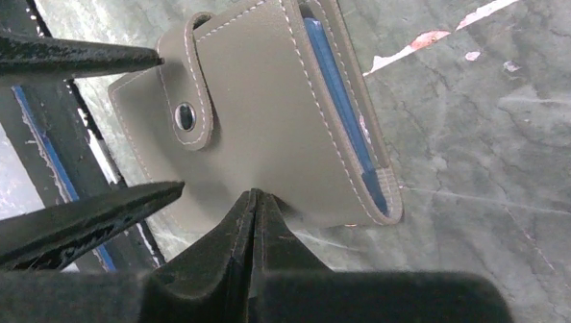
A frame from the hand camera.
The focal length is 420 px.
**Question:** Compare the depth of the pale scuff located at [501, 4] and the spot at [403, 112]; which is closer to the camera?
**Answer:** pale scuff located at [501, 4]

**Question:** Compare the spot at [207, 266] with the spot at [268, 88]: which one is closer to the camera?
**Answer:** spot at [207, 266]

**Question:** What is the depth value of the spot at [89, 176] in centimeters? Just the number.
**Answer:** 25.9

**Question:** Guess how far the spot at [376, 139] is from the lens. Report lengths in centimeters. Just the number.
**Answer:** 12.7

**Question:** Between the spot at [512, 35] and the pale scuff located at [501, 4], what's the distance in centimeters? Just the number.
**Answer:** 0.8

**Question:** Work out how far the spot at [208, 265] is from the camera's viewpoint. Report lengths in centimeters. Just the number.
**Answer:** 8.1

**Question:** If I drew a straight line from the spot at [376, 139] to the spot at [208, 265], how long would it be in centimeters? Just the number.
**Answer:** 6.8

**Question:** distance from camera to the spot at [512, 35] in centimeters? Just the number.
**Answer:** 9.9

